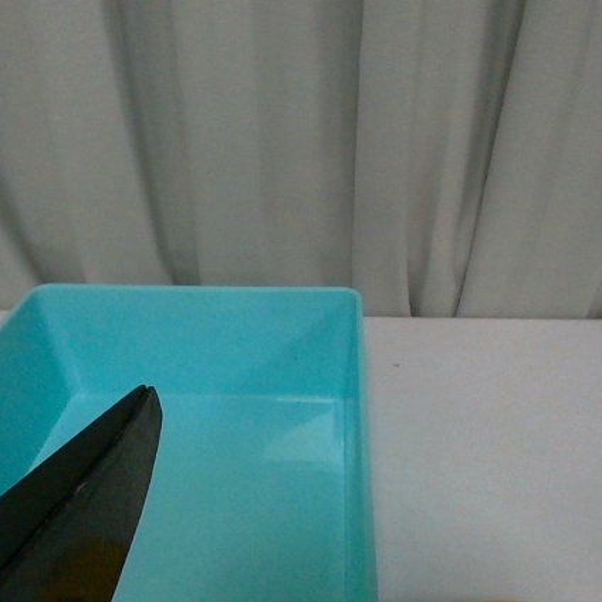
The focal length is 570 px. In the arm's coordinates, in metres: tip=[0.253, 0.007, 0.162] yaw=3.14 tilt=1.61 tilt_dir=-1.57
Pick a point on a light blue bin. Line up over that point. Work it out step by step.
Light blue bin: at (259, 514)
Where the gripper would land: below the picture
Offset right in the picture ≈ -0.049 m
Offset up in the picture ≈ 0.170 m
Picture right, in the arm's axes = (cos(yaw), sin(yaw)) = (cos(3.14), sin(3.14)) = (-1.000, 0.002)
Picture up, in the arm's axes = (-sin(yaw), cos(yaw)) = (-0.002, -1.000)
Move = offset right · picture right + offset up · picture up = -0.049 · (-1.000, 0.002) + 0.170 · (-0.002, -1.000) = (0.049, -0.170) m
Goal = tip + move = (0.253, 0.007) + (0.049, -0.170) = (0.302, -0.163) m
Length of the move = √(0.049² + (-0.170)²) = 0.177 m
Lined up before the move (within 0.02 m)? 0.177 ≥ 0.02, so no
